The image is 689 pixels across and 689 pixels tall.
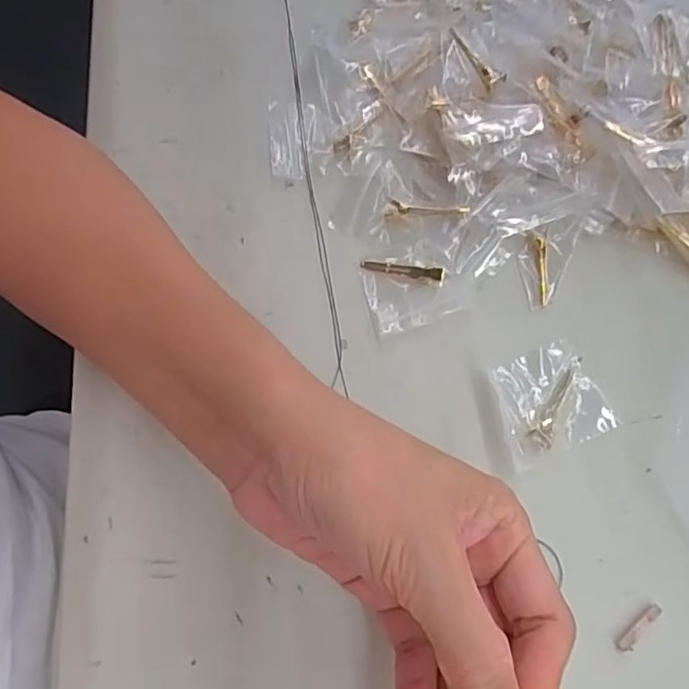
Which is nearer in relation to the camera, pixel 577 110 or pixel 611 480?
pixel 611 480

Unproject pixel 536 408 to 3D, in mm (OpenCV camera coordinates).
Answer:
(92, 31, 286)

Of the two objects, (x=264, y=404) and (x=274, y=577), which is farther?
(x=274, y=577)

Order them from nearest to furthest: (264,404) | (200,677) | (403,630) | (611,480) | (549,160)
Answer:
(264,404)
(403,630)
(200,677)
(611,480)
(549,160)

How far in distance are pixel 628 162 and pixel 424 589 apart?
0.25 meters

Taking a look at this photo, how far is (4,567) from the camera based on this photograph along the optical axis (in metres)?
0.30

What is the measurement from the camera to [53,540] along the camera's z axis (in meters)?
0.33

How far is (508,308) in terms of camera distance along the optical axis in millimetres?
307

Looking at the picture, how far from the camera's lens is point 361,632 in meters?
0.25

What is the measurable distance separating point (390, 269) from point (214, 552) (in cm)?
16.1

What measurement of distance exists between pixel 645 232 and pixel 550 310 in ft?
0.23

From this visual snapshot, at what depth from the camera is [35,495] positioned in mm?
340

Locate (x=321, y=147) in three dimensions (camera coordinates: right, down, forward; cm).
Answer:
(-1.3, -11.2, 33.9)

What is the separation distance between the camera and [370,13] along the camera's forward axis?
369mm

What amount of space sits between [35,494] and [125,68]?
25.9cm

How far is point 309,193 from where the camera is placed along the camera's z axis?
0.32m

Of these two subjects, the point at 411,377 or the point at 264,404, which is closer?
the point at 264,404

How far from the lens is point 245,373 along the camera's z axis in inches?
7.91

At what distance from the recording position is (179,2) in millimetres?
385

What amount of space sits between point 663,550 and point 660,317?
4.51 inches

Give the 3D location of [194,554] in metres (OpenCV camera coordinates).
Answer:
(-0.066, 0.093, 0.264)

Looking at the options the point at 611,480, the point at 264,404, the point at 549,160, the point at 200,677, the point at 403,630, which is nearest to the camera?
the point at 264,404

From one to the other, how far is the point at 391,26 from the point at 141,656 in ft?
1.16
